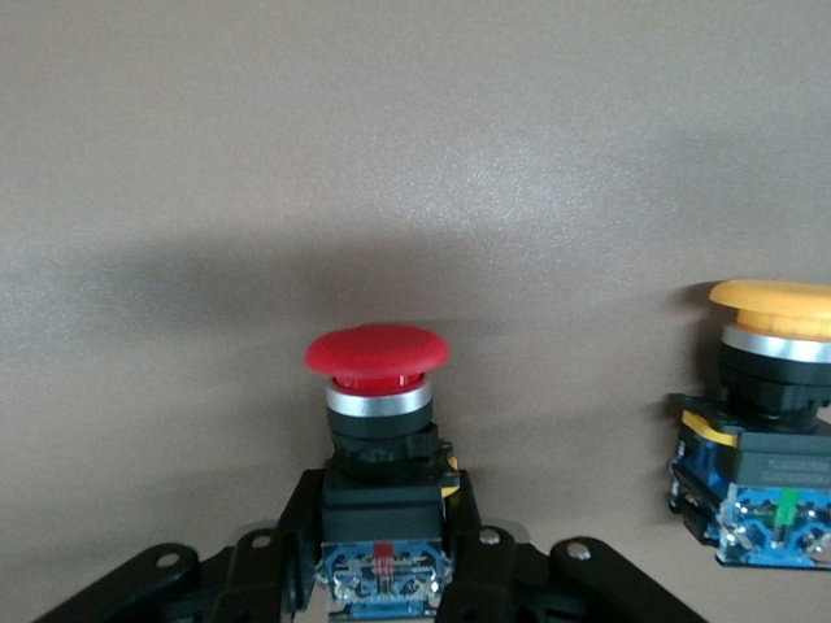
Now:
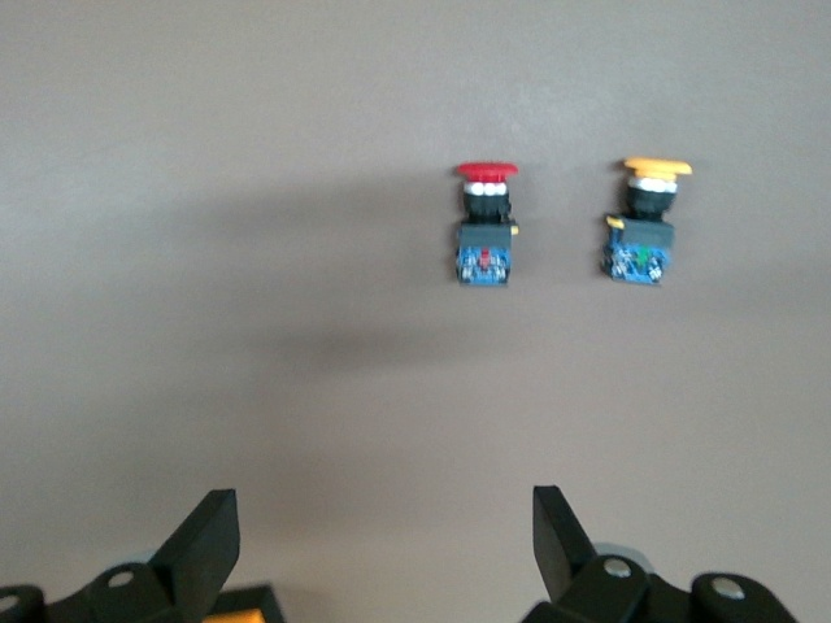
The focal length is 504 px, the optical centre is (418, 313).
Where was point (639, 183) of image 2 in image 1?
[755, 343]
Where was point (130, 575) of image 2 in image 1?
on the gripper
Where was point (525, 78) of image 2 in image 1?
[476, 127]
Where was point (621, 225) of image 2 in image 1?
[726, 438]
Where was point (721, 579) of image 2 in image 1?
on the gripper
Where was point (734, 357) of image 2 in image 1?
out of view
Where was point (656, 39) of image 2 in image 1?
[744, 38]
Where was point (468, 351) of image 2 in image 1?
out of view
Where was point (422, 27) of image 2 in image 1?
[246, 32]
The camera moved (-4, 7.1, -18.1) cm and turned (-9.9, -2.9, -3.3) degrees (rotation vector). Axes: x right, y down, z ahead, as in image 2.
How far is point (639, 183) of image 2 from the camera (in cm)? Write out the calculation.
Match in image 1: (755, 343)
Lens distortion: small
Corrected for the turn = (755, 343) rotated by (9.9, 2.9, 3.3) degrees = (794, 276)
Parallax in x = 794 − 639 = 155 px
Pixels from centre = 794 − 418 = 376 px
Depth = (focal length × move right − pixels from centre × move ahead) ÷ parallax = (504 × (-4) − 376 × (-18.1)) ÷ 155 = (-2016 − (-6805.6)) ÷ 155 = 4789.6 ÷ 155 = 30.9 cm
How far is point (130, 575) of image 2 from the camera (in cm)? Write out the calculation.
Match in image 1: it moves with the camera, so can't triangulate
Depth ≈ 10.4 cm
